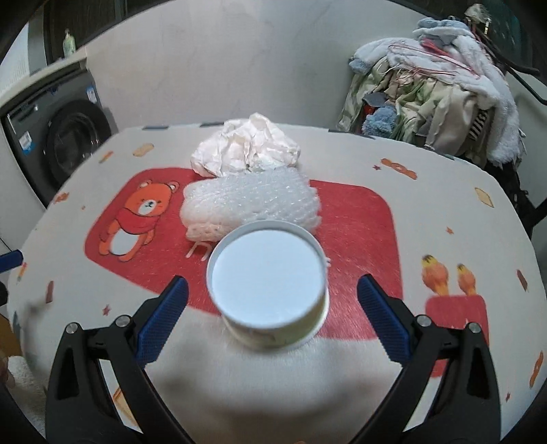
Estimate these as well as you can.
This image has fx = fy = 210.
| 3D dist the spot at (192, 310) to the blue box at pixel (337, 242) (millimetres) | not found |
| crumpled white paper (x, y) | (246, 147) |
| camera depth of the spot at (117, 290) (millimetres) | 161 |
